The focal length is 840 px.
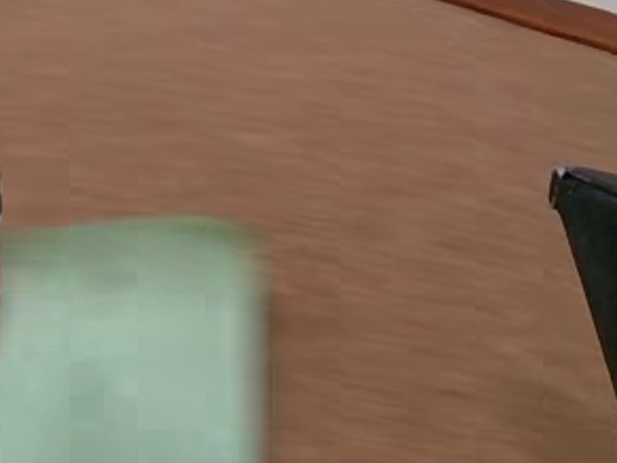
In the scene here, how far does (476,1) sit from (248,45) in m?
0.073

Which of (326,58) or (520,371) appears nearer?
(520,371)

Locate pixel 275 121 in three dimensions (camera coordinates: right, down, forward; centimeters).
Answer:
(-0.9, -2.8, 21.1)

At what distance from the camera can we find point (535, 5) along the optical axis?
0.831 feet

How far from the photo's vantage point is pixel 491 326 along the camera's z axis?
0.557 ft

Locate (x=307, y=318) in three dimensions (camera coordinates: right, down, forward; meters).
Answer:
(-0.001, 0.017, 0.168)

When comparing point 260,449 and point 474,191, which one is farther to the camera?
point 474,191

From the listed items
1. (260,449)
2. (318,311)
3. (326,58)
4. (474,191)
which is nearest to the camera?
(260,449)

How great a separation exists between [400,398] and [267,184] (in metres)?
0.061

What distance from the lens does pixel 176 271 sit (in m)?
0.174

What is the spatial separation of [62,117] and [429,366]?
11.0cm

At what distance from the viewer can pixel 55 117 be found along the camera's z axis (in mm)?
208

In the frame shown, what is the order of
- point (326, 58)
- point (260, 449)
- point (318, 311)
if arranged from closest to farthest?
1. point (260, 449)
2. point (318, 311)
3. point (326, 58)

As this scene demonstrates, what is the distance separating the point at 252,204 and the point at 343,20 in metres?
0.083

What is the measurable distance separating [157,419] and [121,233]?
0.047m

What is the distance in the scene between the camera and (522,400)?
159 mm

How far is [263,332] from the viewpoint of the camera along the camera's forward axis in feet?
0.541

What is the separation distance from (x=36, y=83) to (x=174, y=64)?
38 millimetres

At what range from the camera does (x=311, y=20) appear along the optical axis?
0.806 ft

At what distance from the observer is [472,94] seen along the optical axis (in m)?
0.223

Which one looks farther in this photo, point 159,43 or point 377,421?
point 159,43

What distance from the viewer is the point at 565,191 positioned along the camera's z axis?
0.107 metres

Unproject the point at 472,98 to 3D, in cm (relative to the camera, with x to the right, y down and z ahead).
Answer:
(4.2, -3.5, 22.1)
